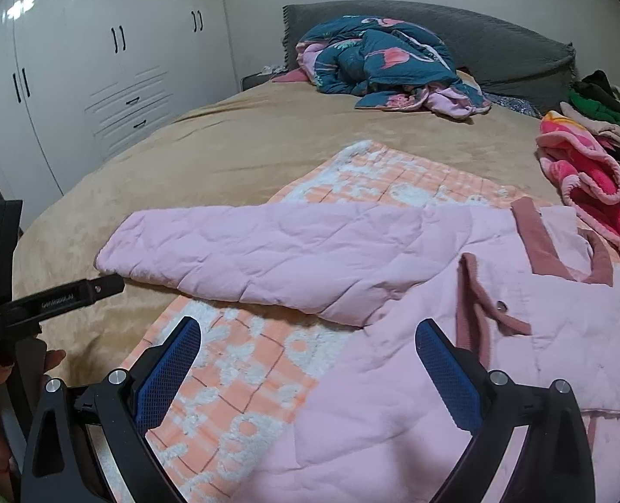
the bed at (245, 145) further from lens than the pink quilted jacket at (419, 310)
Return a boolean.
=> true
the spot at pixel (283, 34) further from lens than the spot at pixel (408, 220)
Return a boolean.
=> true
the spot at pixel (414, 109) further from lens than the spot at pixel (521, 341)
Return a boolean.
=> true
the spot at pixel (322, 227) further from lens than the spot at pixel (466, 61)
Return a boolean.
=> false
